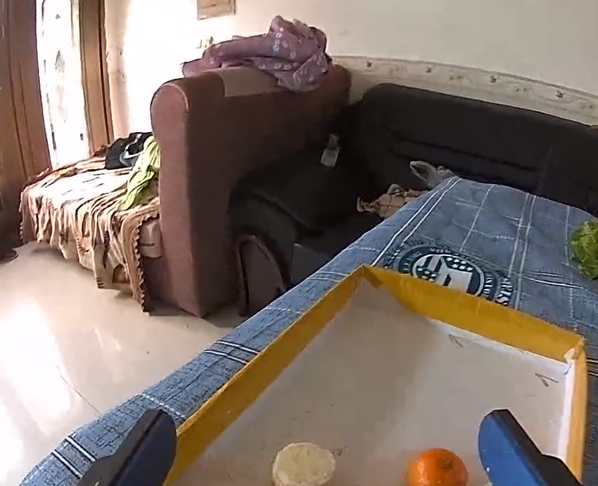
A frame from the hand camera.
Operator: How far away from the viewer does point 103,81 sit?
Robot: 2.859 m
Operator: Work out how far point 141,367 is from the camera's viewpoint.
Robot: 1.391 m
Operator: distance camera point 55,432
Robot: 1.097 m
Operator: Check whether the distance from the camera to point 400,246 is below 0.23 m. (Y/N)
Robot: N
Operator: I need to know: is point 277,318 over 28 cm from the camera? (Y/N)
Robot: Y
